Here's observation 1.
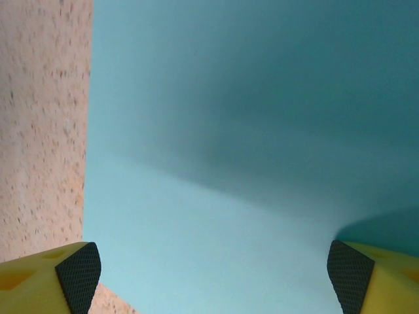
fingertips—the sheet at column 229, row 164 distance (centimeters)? about 3.6 cm
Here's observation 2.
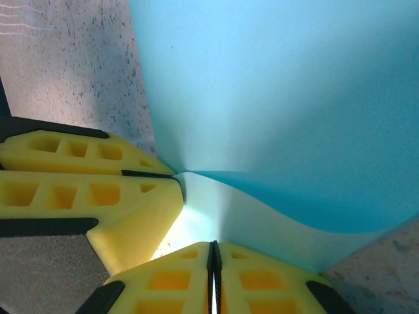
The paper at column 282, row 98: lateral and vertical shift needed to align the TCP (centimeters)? right: 1.6 cm / up: 5.8 cm
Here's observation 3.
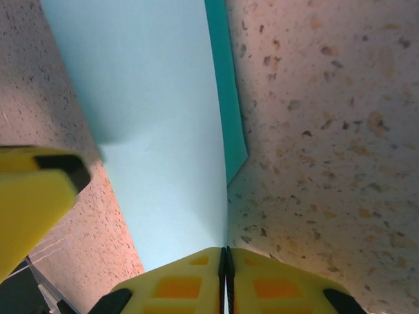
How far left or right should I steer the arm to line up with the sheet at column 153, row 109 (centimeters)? left: 2.8 cm
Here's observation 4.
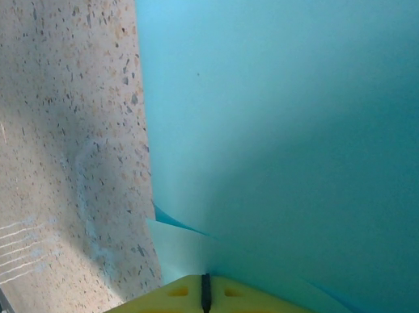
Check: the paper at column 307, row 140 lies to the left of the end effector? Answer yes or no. no
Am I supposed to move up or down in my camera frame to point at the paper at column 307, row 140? up
